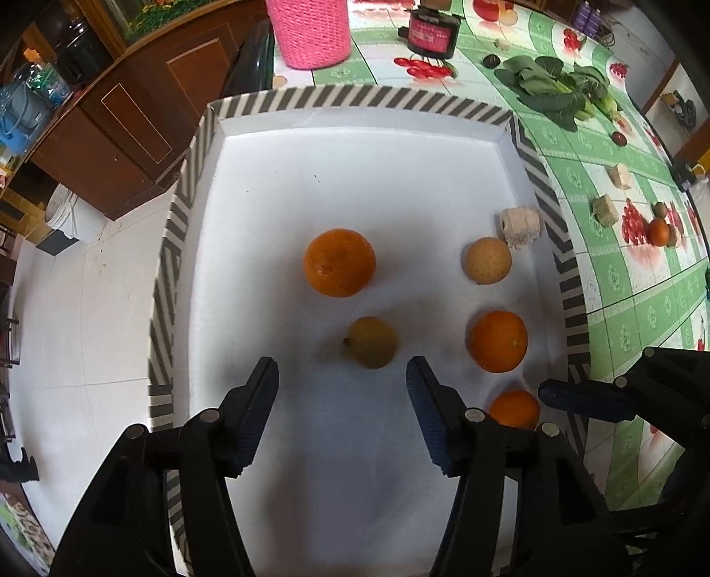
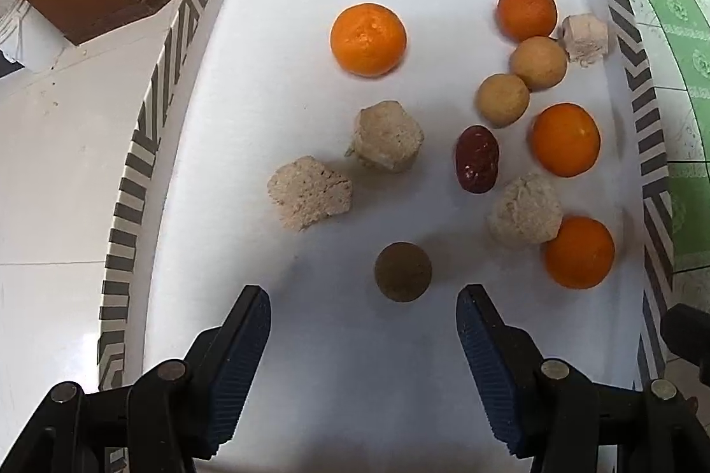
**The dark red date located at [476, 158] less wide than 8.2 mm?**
no

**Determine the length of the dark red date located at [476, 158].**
End to end, the dark red date located at [476, 158] spans about 28 mm.

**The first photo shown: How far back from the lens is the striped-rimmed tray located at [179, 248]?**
The striped-rimmed tray located at [179, 248] is at a depth of 126 mm.

